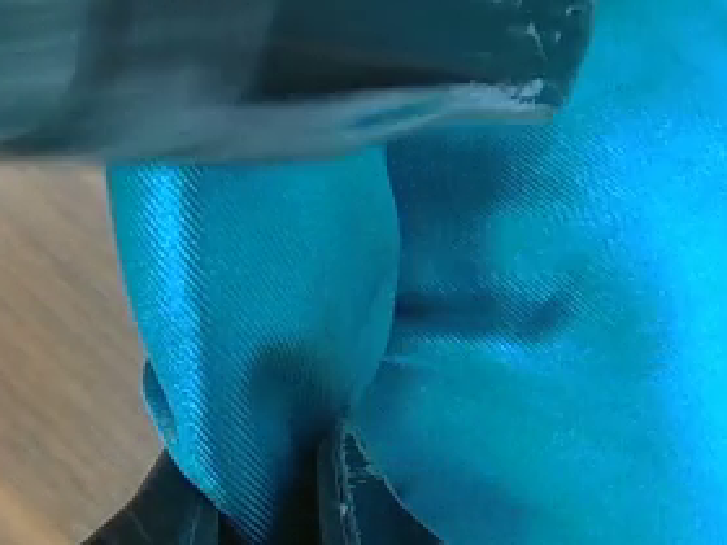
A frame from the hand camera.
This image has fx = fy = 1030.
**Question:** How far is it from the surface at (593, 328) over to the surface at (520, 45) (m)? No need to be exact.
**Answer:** 0.06 m

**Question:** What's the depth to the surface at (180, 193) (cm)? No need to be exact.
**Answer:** 10 cm

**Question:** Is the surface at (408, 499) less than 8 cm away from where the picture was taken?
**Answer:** no

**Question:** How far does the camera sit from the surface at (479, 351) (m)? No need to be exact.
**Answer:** 0.14 m

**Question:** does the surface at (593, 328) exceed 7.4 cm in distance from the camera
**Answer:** yes

